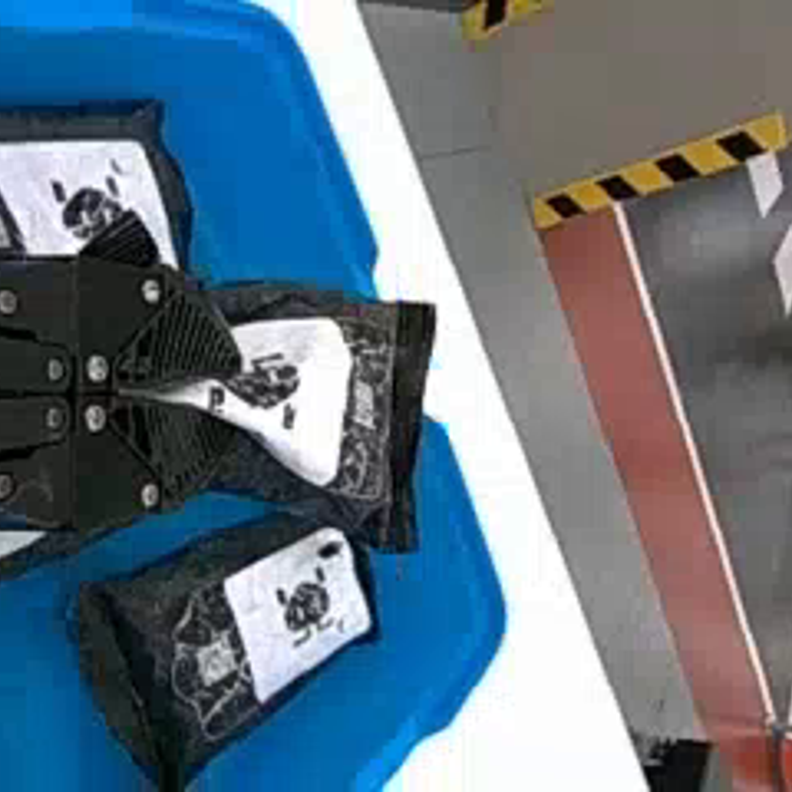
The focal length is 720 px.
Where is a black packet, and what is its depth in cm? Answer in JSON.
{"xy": [212, 631], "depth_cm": 27.8}
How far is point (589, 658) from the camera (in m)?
0.599
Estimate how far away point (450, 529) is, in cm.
35.4
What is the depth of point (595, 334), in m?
2.721
